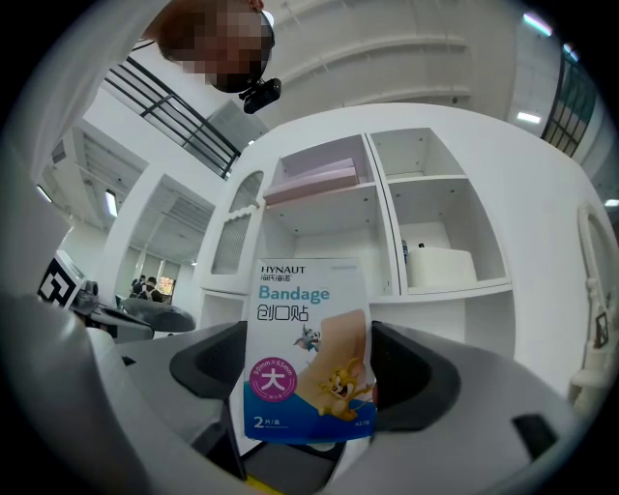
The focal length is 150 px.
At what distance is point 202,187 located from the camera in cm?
150.1

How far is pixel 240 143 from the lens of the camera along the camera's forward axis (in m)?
3.57

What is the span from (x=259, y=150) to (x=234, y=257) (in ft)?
6.28

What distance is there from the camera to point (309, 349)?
75 millimetres

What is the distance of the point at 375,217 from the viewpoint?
52.0cm

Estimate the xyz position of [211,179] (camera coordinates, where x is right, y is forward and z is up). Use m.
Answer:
(-1.305, 1.607, 0.921)

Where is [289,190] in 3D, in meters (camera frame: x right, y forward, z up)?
(-0.068, 0.462, 0.192)

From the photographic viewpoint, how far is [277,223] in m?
0.59

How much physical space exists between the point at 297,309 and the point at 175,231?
3.65 m

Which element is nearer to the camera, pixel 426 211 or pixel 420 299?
pixel 420 299

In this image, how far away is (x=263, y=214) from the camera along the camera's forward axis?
1.677 feet

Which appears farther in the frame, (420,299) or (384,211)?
(384,211)

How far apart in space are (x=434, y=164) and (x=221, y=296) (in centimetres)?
99.0

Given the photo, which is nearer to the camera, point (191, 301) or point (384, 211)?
point (384, 211)

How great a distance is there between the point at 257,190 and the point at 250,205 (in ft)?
0.27

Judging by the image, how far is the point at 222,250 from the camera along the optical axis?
536mm

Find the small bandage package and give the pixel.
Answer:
(310, 353)

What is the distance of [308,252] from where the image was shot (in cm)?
68.4
